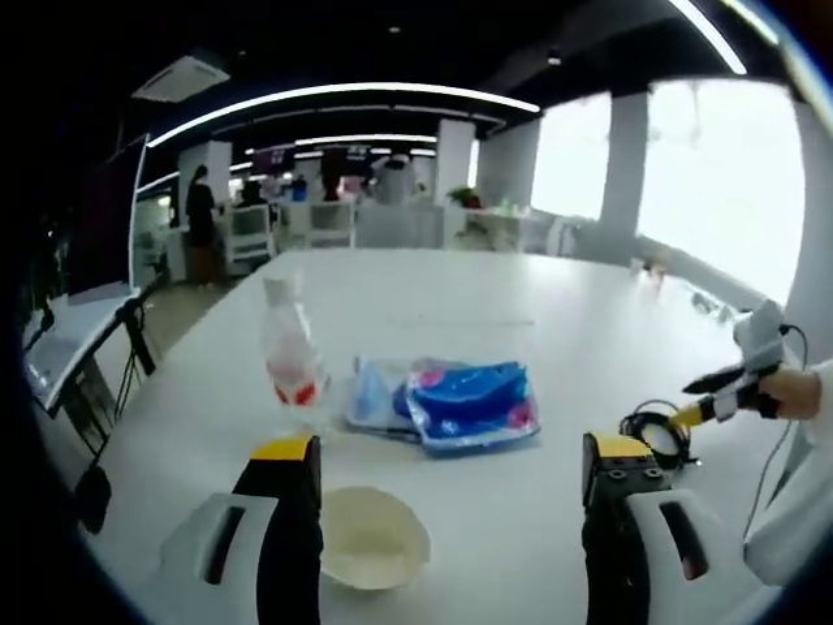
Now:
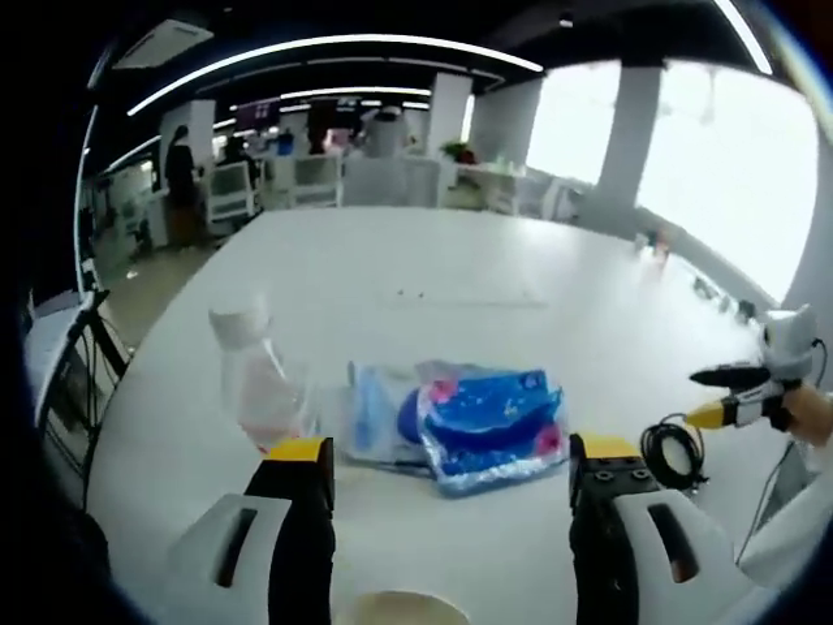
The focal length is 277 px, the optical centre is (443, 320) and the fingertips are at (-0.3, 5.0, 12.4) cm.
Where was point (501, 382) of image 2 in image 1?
[481, 370]
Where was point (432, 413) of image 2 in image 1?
[420, 390]
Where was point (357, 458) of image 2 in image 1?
[355, 424]
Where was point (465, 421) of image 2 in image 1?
[446, 394]
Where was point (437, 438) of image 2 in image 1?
[422, 407]
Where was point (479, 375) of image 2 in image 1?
[463, 367]
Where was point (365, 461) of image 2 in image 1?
[361, 427]
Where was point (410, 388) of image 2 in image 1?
[404, 378]
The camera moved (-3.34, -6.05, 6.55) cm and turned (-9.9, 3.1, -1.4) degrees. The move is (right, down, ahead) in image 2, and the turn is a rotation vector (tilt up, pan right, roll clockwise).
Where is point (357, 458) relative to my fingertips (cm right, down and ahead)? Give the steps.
Match in image 1: (355, 424)
Lens distortion: too large to triangulate
Depth by eye ≈ 21.4 cm
Right of the camera ≈ -7.6 cm
Down from the camera ≈ 12.2 cm
Offset = (right, down, depth) − fingertips = (-7.6, 12.2, 21.4) − (-0.3, 5.0, 12.4) = (-7.3, 7.2, 9.0) cm
Would closing now pinch that exact spot? no
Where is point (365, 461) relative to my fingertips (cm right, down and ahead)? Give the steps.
Match in image 1: (361, 427)
Lens distortion: too large to triangulate
Depth by eye ≈ 21.8 cm
Right of the camera ≈ -7.0 cm
Down from the camera ≈ 12.6 cm
Offset = (right, down, depth) − fingertips = (-7.0, 12.6, 21.8) − (-0.3, 5.0, 12.4) = (-6.7, 7.6, 9.4) cm
Would closing now pinch that exact spot? no
